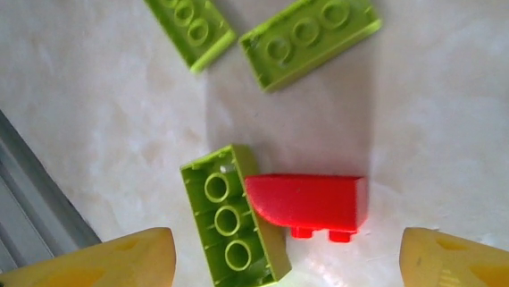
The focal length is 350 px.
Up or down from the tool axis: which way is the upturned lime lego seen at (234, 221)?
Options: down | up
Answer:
down
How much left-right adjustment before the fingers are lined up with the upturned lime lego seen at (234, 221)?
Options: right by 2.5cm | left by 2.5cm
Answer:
left by 2.5cm
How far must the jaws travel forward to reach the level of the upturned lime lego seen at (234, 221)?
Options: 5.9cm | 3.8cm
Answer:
5.9cm
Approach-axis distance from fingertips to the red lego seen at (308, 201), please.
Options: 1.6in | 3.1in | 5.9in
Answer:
1.6in
